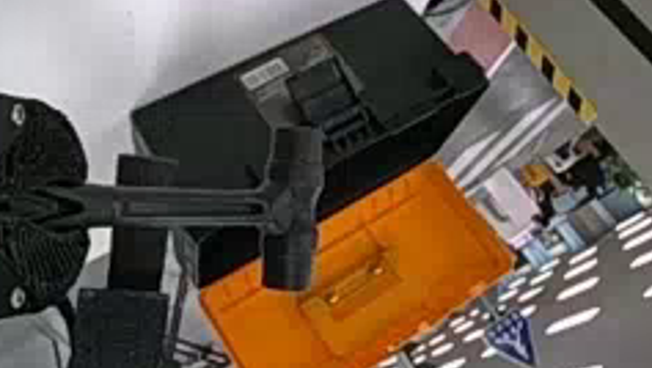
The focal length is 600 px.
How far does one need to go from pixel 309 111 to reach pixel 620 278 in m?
8.122

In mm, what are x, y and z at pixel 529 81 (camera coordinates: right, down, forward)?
(1882, -958, 5759)

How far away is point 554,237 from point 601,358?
11.940ft

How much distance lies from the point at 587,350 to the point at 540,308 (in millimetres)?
1894

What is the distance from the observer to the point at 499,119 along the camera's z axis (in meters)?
6.437

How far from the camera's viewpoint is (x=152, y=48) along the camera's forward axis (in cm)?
49.6

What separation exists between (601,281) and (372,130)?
830.6cm

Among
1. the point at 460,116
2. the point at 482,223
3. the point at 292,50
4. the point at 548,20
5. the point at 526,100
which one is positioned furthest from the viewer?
the point at 526,100

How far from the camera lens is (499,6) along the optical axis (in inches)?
113.27

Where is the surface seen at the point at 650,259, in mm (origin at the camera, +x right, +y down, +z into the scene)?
(4001, 946, 7665)

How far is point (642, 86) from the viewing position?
8.184 feet

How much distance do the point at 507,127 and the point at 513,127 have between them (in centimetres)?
22.2

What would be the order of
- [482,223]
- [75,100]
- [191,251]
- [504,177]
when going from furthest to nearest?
[504,177] → [482,223] → [191,251] → [75,100]

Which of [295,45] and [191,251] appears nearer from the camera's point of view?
[191,251]

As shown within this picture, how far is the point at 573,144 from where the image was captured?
964.6 cm

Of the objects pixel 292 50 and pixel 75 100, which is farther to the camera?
pixel 292 50

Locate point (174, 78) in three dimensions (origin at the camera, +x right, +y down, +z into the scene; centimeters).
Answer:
(-14.2, -9.9, 55.1)

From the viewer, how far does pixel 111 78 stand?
0.493 m

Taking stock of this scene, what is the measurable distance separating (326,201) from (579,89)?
2.320m

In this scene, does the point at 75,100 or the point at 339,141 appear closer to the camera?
the point at 75,100

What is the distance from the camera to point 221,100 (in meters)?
0.572

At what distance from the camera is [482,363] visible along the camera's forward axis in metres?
8.177

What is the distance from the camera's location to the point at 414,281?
751 mm
